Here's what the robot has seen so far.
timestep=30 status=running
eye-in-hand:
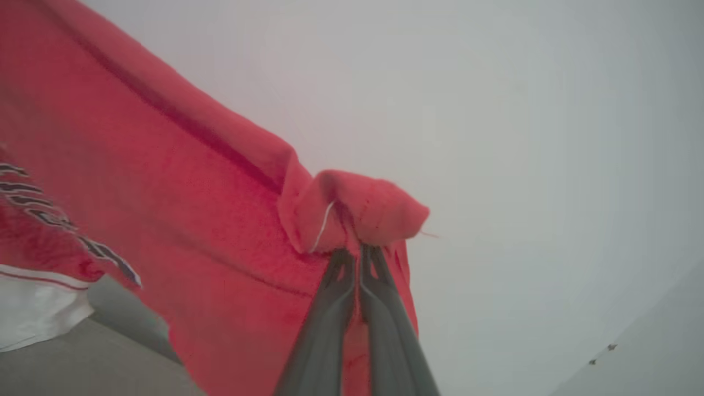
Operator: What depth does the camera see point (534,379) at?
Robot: Approximately 0.385 m
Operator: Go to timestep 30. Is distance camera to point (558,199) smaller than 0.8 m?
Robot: Yes
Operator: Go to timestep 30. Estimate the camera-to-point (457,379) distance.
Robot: Approximately 0.404 m
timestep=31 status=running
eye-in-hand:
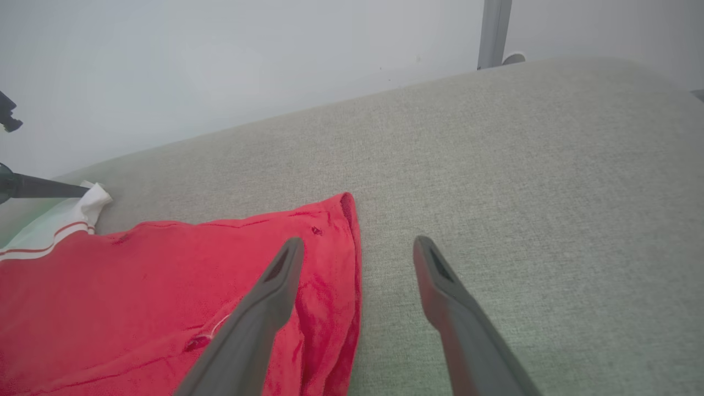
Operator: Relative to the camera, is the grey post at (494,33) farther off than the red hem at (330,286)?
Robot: Yes
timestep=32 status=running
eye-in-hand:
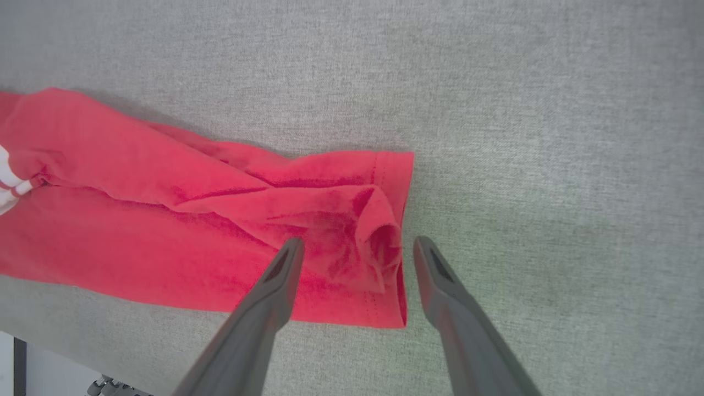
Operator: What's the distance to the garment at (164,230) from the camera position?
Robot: Approximately 0.168 m
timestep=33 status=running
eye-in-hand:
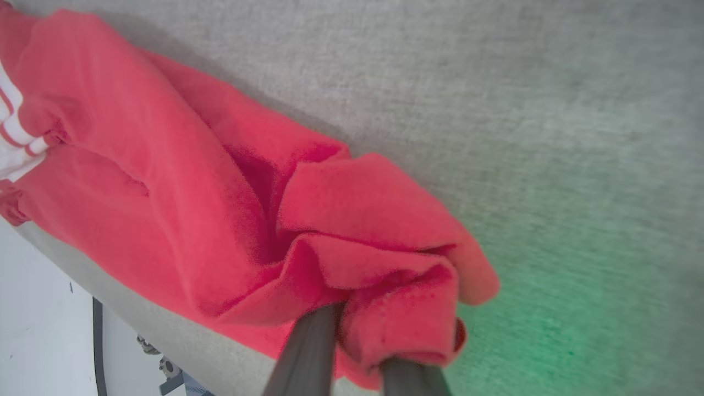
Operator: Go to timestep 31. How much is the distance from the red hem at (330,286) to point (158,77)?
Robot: Approximately 0.532 m
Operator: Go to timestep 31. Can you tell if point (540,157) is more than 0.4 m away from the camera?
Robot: No
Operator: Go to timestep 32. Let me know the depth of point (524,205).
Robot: Approximately 0.132 m
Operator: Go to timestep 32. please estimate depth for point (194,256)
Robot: Approximately 0.165 m
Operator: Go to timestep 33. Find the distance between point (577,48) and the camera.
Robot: Approximately 0.069 m
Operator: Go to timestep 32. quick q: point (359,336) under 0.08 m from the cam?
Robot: No
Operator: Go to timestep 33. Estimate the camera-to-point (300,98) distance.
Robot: Approximately 0.104 m
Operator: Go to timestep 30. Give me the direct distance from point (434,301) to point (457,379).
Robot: Approximately 0.146 m
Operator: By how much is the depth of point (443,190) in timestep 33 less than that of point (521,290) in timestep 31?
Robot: 0.076 m
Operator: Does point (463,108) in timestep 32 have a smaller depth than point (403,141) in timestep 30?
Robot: Yes
